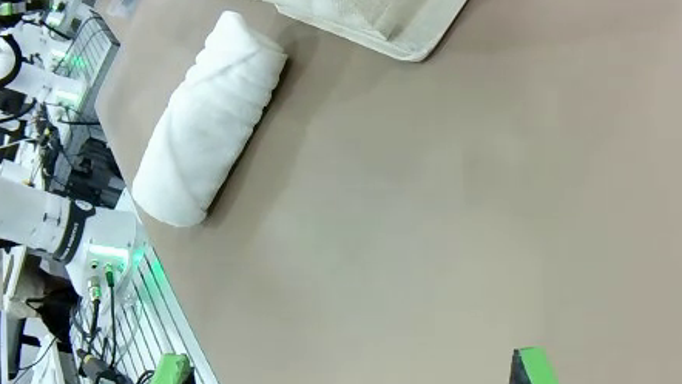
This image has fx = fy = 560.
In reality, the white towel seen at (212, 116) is 8.4 cm wide.
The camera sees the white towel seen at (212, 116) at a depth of 51.3 cm.
